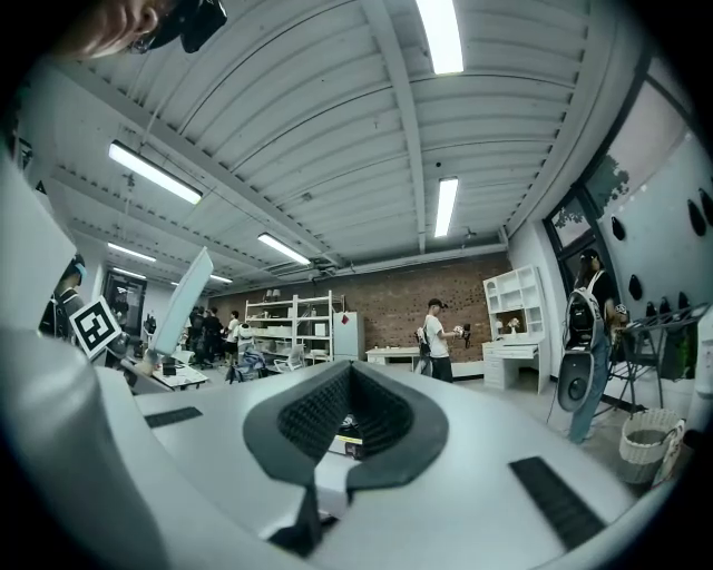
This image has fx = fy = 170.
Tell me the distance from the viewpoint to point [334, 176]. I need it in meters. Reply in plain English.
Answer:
In camera coordinates, point [334, 176] has a depth of 1.85 m.
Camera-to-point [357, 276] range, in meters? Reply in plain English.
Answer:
Looking through the camera, point [357, 276] is about 4.22 m away.
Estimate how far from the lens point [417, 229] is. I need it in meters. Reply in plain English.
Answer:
The camera is separated from point [417, 229] by 3.00 m.
